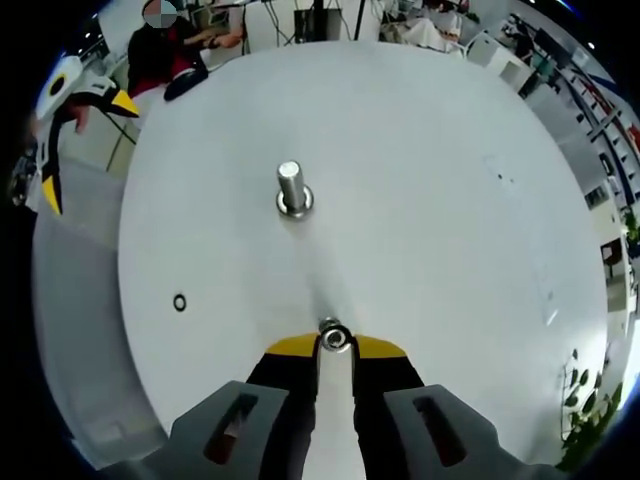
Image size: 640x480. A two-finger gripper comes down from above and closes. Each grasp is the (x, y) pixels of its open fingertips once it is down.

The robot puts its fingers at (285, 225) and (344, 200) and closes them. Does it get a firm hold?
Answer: No

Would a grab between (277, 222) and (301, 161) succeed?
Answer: Yes

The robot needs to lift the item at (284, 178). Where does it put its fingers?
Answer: [[269, 195], [316, 184]]

